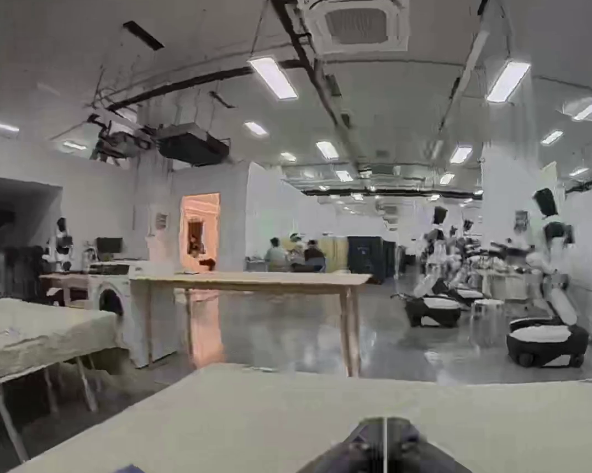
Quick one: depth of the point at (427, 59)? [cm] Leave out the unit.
547.3

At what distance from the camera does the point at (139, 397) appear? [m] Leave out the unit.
1.771

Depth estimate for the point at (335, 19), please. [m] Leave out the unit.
2.732

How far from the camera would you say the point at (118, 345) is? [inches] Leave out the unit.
65.8

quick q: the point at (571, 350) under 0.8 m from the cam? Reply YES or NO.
NO

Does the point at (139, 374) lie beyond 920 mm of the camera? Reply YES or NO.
YES

